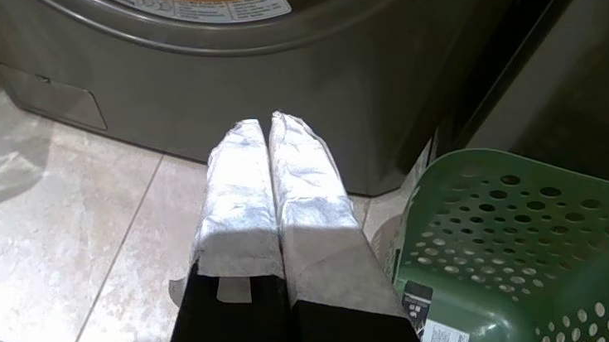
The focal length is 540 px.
point [84, 258] depth estimate (millimetres): 759
point [369, 73] range from camera (millimetres): 575
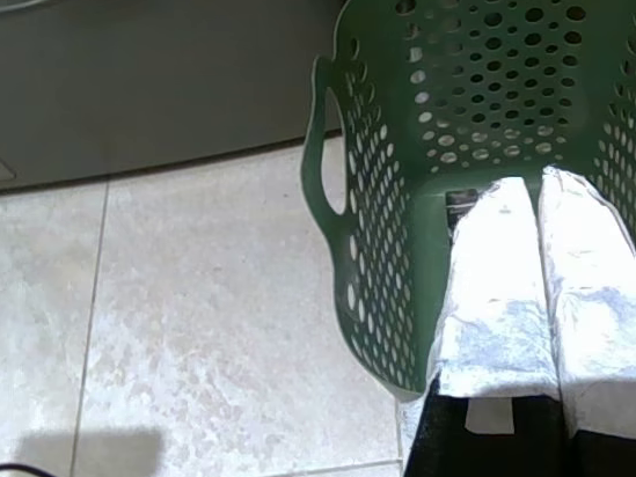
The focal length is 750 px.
point [481, 125] depth estimate (millimetres): 800
the basket at [517, 42] range from camera (millimetres): 698
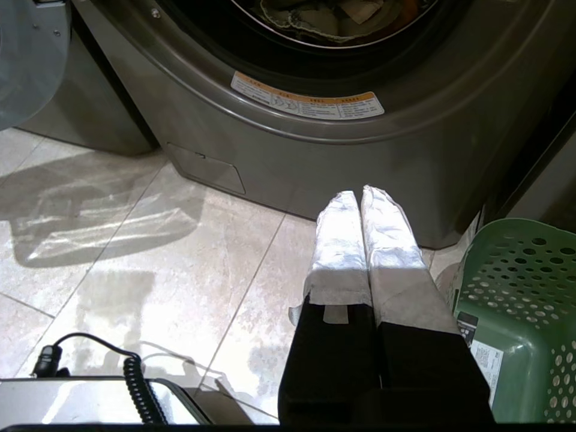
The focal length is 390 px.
point [525, 24] depth estimate (millimetres): 353
point [239, 321] range from camera (millimetres): 773
